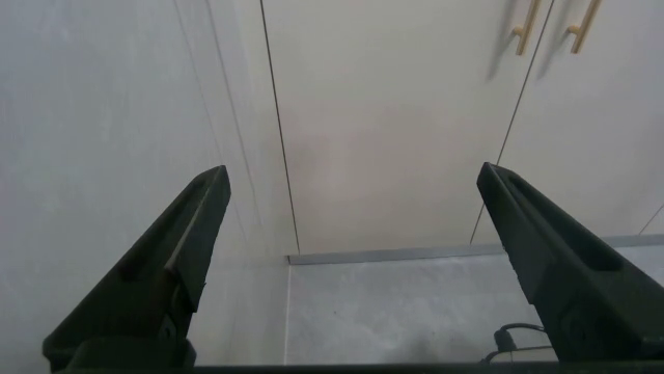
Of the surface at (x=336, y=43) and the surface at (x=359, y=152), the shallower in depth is the surface at (x=336, y=43).
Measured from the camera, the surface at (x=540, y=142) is 60.5 cm away.
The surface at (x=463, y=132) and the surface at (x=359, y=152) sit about 18.3 cm from each other.
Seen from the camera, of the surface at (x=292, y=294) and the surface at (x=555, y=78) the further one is the surface at (x=292, y=294).
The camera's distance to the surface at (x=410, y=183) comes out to 66.1 cm.
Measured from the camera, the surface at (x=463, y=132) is 58.6 cm away.
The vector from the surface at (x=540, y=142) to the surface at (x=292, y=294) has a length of 61.6 cm.
